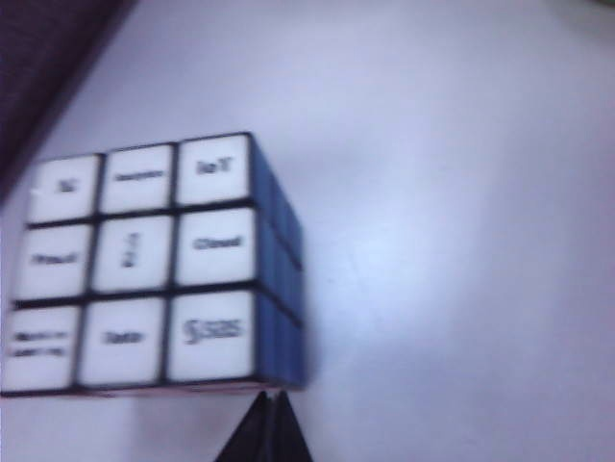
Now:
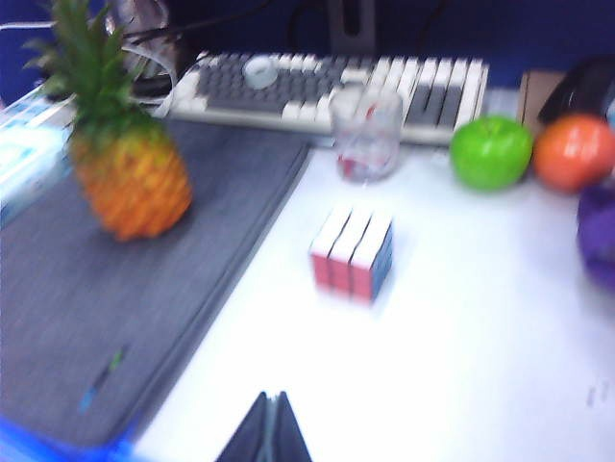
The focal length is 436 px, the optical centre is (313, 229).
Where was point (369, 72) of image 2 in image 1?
out of view
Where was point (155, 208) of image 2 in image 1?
out of view
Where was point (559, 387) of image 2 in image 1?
out of view
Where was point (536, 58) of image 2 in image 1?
out of view
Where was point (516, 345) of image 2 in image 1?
out of view
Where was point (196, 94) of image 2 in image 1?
out of view
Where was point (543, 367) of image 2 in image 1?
out of view
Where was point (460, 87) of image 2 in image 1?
out of view
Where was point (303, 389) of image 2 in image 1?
out of view
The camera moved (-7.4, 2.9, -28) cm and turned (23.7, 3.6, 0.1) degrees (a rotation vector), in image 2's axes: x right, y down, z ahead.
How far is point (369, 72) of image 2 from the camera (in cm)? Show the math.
Match in image 1: out of view, so can't triangulate
Depth by eye ≈ 59.3 cm
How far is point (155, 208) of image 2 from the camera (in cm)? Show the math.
Match in image 1: out of view, so can't triangulate
Depth by eye ≈ 42.2 cm
